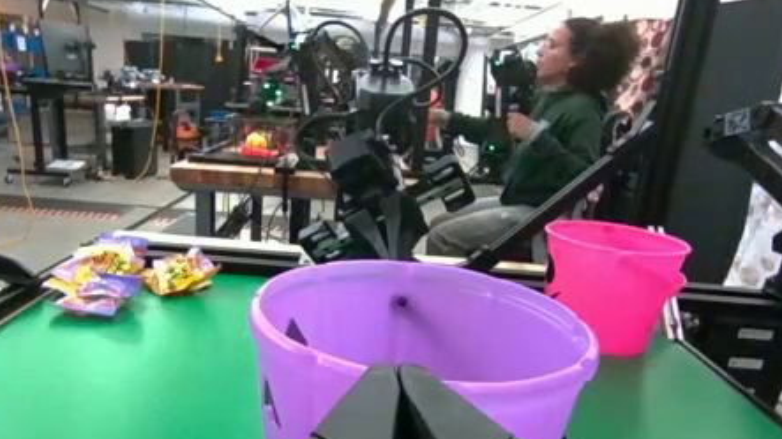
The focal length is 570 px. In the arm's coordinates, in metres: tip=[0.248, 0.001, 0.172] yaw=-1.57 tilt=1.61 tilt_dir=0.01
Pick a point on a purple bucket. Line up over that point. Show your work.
Purple bucket: at (378, 312)
Spot straight below the gripper: below the image
Offset right in the image ~ 0.011 m
Offset up in the image ~ 0.264 m
Image right, in the arm's axes = (cos(yaw), sin(yaw)) = (cos(-1.57), sin(-1.57)) = (0.001, -1.000)
Image up, in the arm's axes = (-sin(yaw), cos(yaw)) = (1.000, 0.001)
Move = offset right * image right + offset up * image up = 0.011 * (0.001, -1.000) + 0.264 * (1.000, 0.001) = (0.264, -0.011) m
Target = tip + move = (0.248, 0.001) + (0.264, -0.011) = (0.512, -0.010) m
Length of the move = sqrt(0.264**2 + (-0.011)**2) = 0.264 m
Lined up before the move (within 0.02 m)? 0.264 >= 0.02, so no
